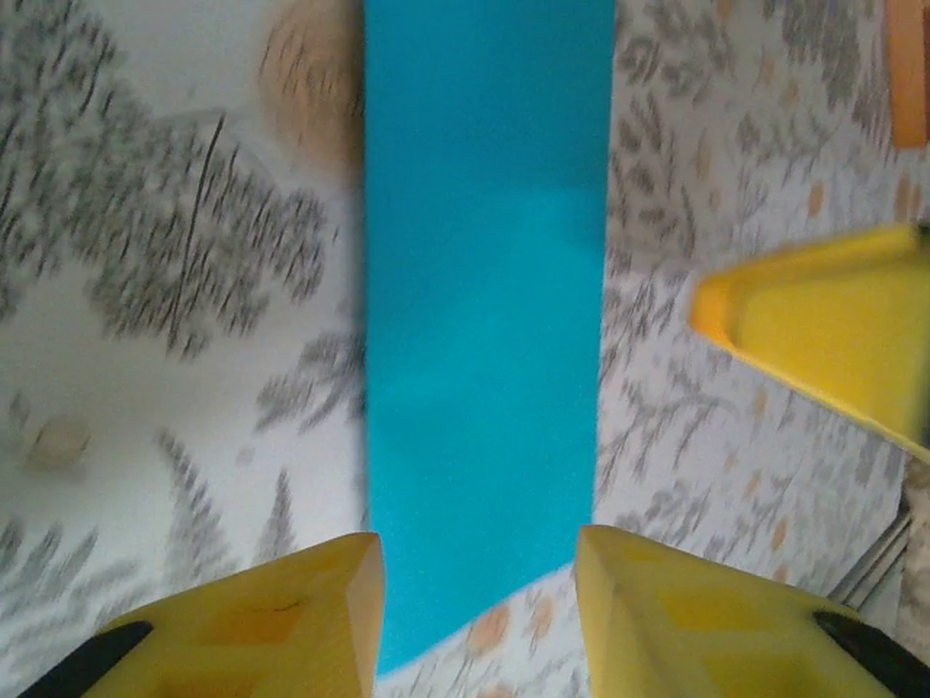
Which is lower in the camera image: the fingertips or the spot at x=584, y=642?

The spot at x=584, y=642 is lower in the camera image.

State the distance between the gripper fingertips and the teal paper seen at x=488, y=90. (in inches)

The distance from the fingertips to the teal paper is 4.7 in.

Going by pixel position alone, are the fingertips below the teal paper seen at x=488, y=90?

Yes.

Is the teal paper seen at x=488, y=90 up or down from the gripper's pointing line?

In the gripper's own frame, the vertical direction toward the teal paper seen at x=488, y=90 is up.

